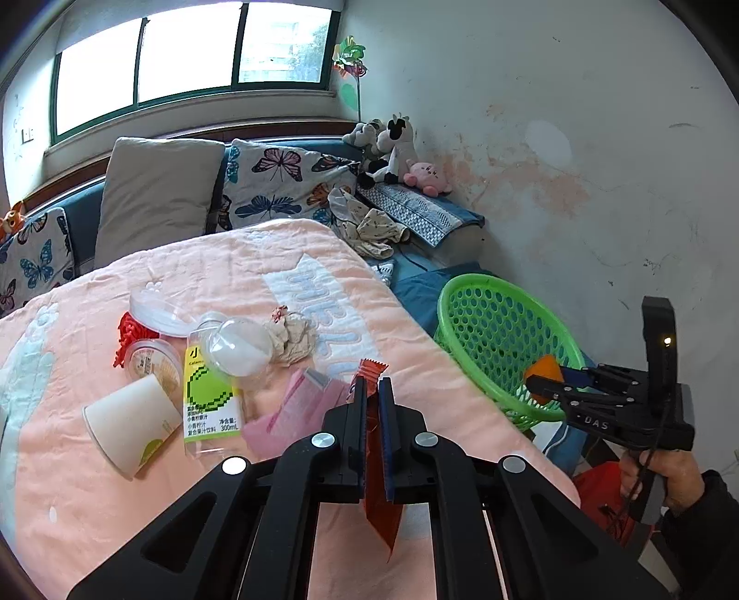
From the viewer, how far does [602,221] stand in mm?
650

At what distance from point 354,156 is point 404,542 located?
144.2 cm

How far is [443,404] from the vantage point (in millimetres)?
274

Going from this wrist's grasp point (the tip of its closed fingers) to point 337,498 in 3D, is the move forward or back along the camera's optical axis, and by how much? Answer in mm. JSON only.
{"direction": "back", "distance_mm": 67}

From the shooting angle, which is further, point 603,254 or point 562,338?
point 603,254

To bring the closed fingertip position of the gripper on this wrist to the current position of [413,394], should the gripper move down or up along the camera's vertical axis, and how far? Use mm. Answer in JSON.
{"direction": "down", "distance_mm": 48}

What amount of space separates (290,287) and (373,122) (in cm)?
138.3

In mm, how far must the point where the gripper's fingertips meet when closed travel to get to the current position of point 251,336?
146

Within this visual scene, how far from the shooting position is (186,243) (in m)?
0.429

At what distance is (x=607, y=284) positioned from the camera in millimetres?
693

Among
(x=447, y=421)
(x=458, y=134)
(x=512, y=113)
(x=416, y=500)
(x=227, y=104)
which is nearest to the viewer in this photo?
(x=416, y=500)

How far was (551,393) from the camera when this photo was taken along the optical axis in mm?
205

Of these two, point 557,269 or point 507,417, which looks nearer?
point 507,417

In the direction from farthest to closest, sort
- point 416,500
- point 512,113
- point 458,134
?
point 458,134, point 512,113, point 416,500

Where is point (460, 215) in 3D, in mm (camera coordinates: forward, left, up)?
(1025, -357, 386)

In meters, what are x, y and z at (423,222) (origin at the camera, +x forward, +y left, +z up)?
(1.047, -0.210, 0.355)

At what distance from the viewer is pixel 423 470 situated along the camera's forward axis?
0.069 meters

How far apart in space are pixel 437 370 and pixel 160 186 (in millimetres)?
1094

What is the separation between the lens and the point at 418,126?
1152mm

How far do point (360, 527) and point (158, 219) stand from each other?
3.589 ft

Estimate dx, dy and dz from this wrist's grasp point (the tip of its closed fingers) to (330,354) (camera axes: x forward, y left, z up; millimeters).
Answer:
(178, 42, -10)

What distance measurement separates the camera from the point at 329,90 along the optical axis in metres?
1.570

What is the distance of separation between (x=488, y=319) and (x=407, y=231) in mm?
706

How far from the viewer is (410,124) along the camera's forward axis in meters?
1.092

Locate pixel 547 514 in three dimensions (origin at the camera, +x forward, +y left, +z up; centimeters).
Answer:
(4.5, -4.2, -4.8)

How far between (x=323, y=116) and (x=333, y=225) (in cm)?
117.7

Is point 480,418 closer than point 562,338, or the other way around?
point 480,418
